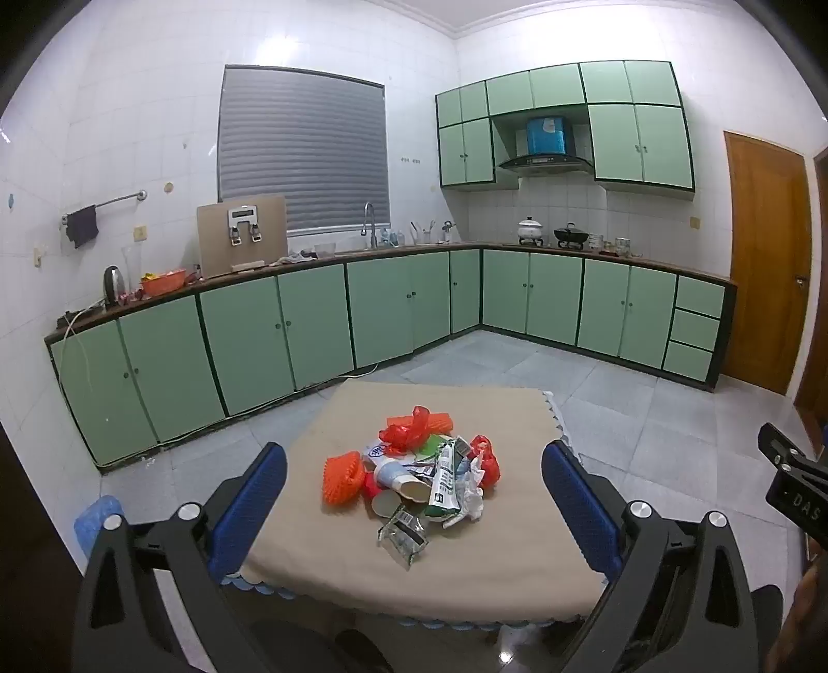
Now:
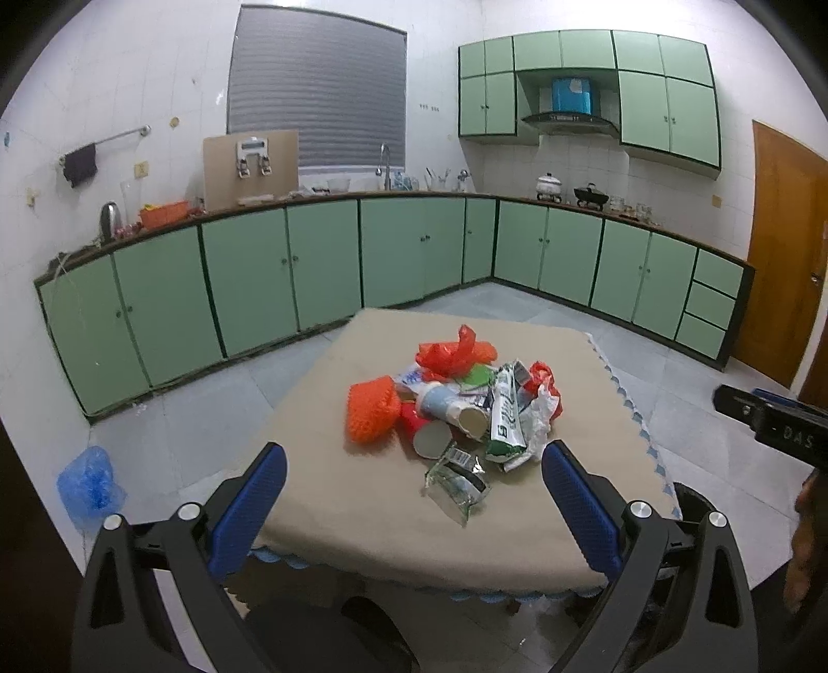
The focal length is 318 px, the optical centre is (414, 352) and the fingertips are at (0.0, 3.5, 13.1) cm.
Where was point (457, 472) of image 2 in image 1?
[402, 530]
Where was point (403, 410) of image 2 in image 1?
[366, 479]
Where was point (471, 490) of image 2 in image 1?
[411, 544]
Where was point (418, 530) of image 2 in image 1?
[373, 572]
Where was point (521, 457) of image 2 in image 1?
[456, 517]
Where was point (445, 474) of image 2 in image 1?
[393, 531]
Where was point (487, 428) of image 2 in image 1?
[428, 495]
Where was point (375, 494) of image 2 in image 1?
[341, 544]
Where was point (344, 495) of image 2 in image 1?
[318, 545]
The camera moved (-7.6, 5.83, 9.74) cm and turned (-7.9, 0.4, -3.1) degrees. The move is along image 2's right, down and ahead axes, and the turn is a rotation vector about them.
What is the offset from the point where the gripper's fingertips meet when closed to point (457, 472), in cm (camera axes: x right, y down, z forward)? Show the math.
Match in image 1: (402, 530)
Lens distortion: too large to triangulate
Depth by eye ≈ 31.5 cm
Right of the camera ≈ 4.5 cm
Down from the camera ≈ 12.6 cm
From the fingertips = (right, down, depth) - fingertips = (4.5, 12.6, 31.5) - (0.0, 3.5, 13.1) = (4.5, 9.1, 18.4) cm
Would the fingertips close on that exact spot? no
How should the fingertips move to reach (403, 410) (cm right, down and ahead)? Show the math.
Match in image 1: (366, 479)
Lens distortion: too large to triangulate
Depth by eye ≈ 39.3 cm
Right of the camera = (x - centre x) · depth / focal length = (403 - 414) · 39.3 / 318 = -1.4 cm
Down from the camera = (y - centre y) · depth / focal length = (410 - 352) · 39.3 / 318 = 7.2 cm
From the fingertips = (right, down, depth) - fingertips = (-1.4, 7.2, 39.3) - (0.0, 3.5, 13.1) = (-1.4, 3.7, 26.2) cm
Would the fingertips close on that exact spot? no
